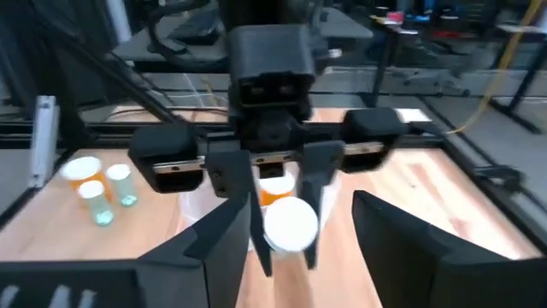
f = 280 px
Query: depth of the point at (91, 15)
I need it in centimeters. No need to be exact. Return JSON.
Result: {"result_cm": 229}
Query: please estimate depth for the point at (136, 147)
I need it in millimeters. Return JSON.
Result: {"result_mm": 168}
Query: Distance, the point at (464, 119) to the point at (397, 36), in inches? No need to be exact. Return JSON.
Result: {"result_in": 45}
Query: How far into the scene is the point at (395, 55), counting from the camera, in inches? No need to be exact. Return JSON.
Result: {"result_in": 131}
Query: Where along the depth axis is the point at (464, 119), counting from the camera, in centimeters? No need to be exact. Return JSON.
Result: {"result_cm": 261}
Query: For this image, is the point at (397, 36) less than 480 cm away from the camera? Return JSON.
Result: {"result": true}
